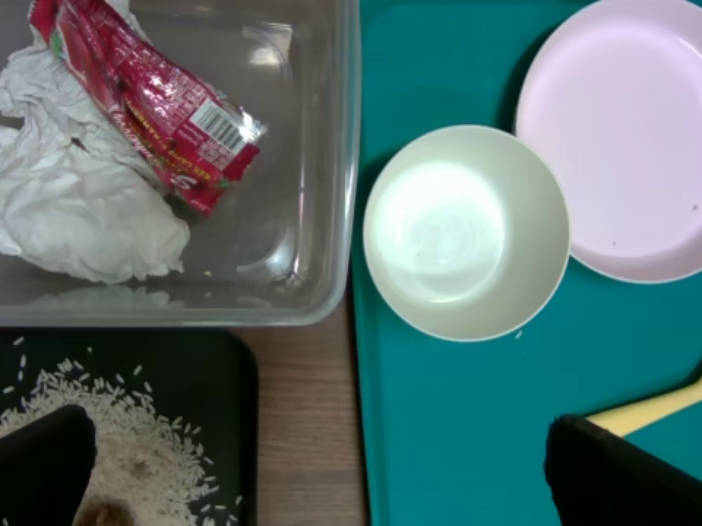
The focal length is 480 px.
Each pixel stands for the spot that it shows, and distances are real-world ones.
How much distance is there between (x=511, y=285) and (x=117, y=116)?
0.799 ft

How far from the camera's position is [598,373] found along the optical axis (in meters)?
0.335

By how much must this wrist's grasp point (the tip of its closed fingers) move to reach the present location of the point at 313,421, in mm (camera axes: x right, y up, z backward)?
(-17, -67, -205)

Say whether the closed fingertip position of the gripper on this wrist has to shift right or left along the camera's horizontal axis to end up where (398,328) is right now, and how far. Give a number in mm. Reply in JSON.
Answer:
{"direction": "right", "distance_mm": 37}

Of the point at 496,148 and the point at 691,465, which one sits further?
the point at 691,465

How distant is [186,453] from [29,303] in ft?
0.412

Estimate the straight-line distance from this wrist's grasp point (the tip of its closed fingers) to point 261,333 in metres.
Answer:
0.205

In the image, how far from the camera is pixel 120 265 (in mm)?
248

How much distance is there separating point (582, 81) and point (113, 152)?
0.303 m

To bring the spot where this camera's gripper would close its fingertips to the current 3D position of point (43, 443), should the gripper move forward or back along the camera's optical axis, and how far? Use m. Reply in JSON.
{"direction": "back", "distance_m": 0.020}

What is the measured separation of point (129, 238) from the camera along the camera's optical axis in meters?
0.244

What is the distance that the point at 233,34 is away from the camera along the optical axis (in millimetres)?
286

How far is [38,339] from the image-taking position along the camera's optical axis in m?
0.267

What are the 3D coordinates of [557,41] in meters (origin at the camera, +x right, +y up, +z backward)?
(0.133, 0.143, -0.314)

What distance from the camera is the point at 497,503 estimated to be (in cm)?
32.2

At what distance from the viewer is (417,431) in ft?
1.020

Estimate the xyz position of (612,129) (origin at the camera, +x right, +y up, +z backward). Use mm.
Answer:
(178, 92, -335)

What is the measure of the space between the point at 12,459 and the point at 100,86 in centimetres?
21.4

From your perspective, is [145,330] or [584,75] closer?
[145,330]

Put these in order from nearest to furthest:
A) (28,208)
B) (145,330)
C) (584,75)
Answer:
1. (28,208)
2. (145,330)
3. (584,75)

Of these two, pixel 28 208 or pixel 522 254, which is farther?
pixel 522 254

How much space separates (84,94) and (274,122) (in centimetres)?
10.6

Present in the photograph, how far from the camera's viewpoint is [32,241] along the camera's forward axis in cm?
23.8

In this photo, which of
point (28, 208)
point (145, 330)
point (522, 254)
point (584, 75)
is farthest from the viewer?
point (584, 75)

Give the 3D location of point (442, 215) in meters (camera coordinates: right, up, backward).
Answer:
(0.058, 0.030, -0.308)

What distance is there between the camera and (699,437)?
352mm

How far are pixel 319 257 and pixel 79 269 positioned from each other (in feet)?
0.440
